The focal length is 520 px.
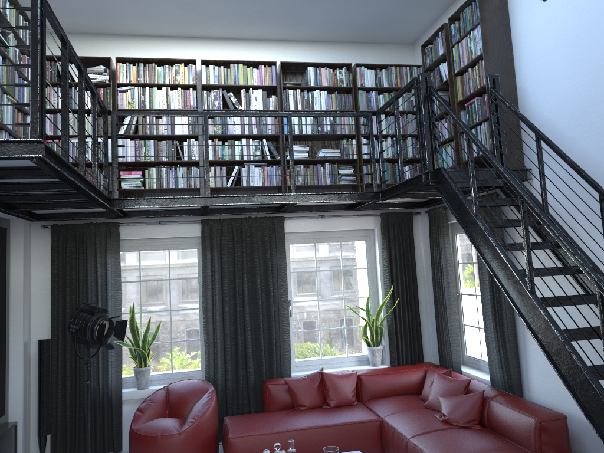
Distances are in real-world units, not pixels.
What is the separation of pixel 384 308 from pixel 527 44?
10.7ft

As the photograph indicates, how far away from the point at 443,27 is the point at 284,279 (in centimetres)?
315

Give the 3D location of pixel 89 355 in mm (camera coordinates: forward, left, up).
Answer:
(5399, 2197, -1548)

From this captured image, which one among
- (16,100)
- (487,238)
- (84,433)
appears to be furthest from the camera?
(84,433)

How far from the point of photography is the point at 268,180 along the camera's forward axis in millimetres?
5813

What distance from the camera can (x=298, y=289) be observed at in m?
6.14

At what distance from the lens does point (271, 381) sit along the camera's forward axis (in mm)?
5512

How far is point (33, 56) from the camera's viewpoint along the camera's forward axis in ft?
8.84

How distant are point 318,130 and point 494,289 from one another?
8.43 feet

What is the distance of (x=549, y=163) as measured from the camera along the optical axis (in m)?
4.19

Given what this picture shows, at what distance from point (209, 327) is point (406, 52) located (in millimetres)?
4127

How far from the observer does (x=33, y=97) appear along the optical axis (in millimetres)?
2672

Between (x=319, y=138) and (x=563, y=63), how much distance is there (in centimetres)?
282

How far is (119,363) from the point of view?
545 centimetres

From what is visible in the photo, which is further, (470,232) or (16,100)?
(16,100)

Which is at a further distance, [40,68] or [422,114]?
[422,114]

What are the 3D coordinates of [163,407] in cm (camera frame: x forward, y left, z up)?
(516, 137, -199)

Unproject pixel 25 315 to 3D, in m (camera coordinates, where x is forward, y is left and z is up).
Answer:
(5.23, 2.77, -1.10)

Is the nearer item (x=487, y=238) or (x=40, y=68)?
(x=40, y=68)

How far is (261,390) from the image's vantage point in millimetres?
5681

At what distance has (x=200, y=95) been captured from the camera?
6050 millimetres

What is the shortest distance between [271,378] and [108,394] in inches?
66.3

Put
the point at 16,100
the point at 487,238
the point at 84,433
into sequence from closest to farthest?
the point at 487,238
the point at 16,100
the point at 84,433
